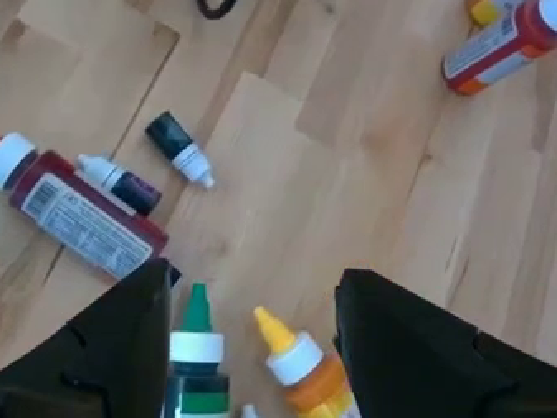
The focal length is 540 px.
Relative to the jaws, the side-to-side position of the orange bottle @ (308, 369) is 0.039m to the right.
The range from the camera to the orange bottle @ (308, 369) is 0.273m.
Straight-line range from the fingertips to the red bottle @ (116, 238): 0.159m.
